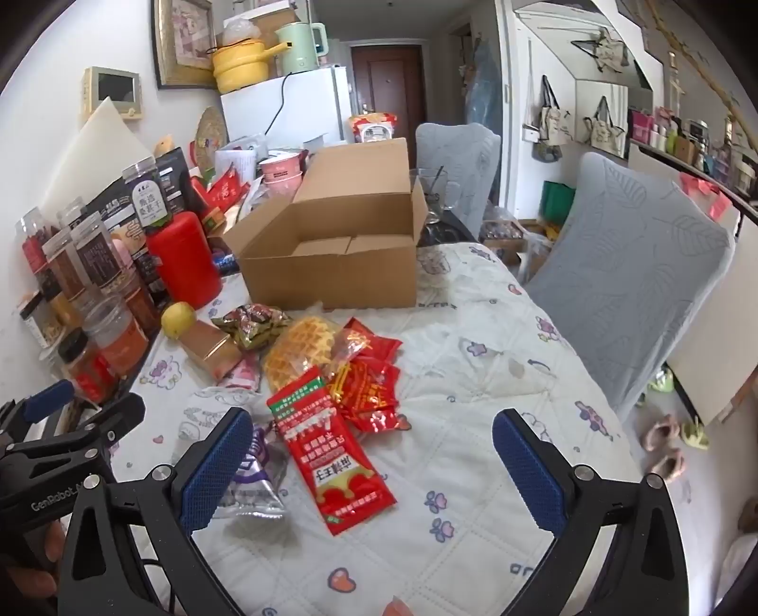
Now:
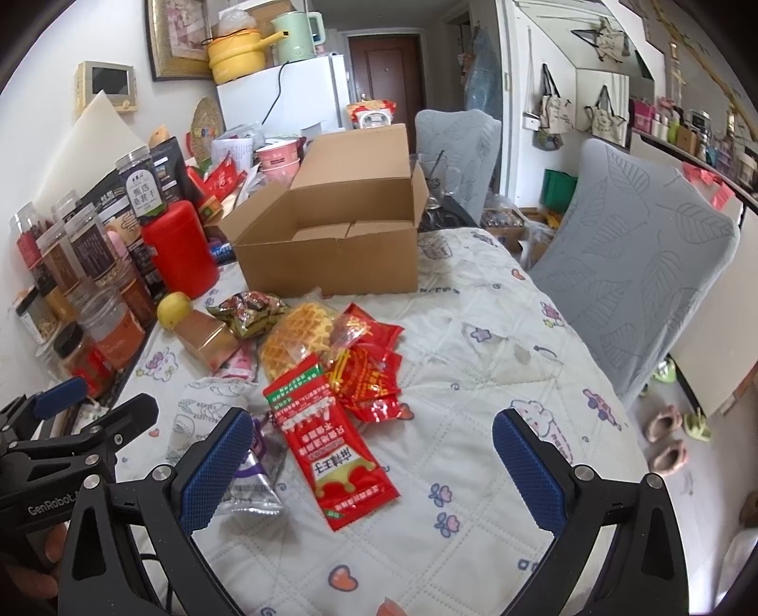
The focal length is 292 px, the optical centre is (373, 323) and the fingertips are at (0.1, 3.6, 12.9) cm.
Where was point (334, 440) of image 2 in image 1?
[335, 448]
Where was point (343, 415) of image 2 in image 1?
[344, 425]
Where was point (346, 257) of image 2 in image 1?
[347, 272]
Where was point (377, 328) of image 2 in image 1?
[377, 342]
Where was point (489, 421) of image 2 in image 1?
[485, 428]
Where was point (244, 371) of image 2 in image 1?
[247, 381]
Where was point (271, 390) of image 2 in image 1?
[274, 400]
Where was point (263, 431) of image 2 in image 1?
[267, 439]
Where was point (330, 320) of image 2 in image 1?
[331, 333]
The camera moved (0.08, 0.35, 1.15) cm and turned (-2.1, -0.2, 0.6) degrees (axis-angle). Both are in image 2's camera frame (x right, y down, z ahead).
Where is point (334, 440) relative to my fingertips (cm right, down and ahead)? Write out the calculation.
Match in image 1: (335, 448)
Lens distortion: small
With the camera's turn undone = (335, 448) rotated by (2.1, 0.2, -0.6) degrees = (338, 436)
Shift in x = 338 - 334 = 4 px, too small to triangulate
Depth by eye: about 20.5 cm
Right of the camera: about -2.9 cm
Down from the camera: about 8.7 cm
From the fingertips = (right, down, depth) - fingertips = (-2.9, 8.7, 20.5) - (0.1, 3.6, 12.9) = (-3.0, 5.1, 7.6) cm
Would closing now pinch that exact spot? no
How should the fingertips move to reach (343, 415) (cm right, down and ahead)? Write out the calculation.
Match in image 1: (344, 425)
Lens distortion: small
With the camera's turn undone = (344, 425) rotated by (2.1, 0.2, -0.6) degrees = (346, 413)
Shift in x = 346 - 343 = 3 px, too small to triangulate
Depth by eye: about 21.4 cm
Right of the camera: about -2.3 cm
Down from the camera: about 7.0 cm
From the fingertips = (right, down, depth) - fingertips = (-2.3, 7.0, 21.4) - (0.1, 3.6, 12.9) = (-2.4, 3.4, 8.5) cm
Would closing now pinch that exact spot? no
